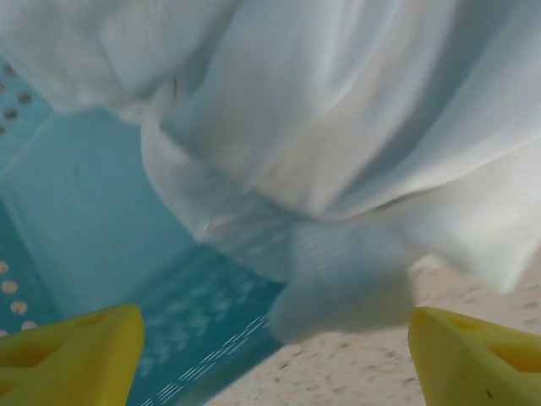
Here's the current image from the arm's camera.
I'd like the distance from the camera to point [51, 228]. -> 22.4 cm
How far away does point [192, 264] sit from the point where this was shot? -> 18.6 cm
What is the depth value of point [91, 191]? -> 21.4 cm
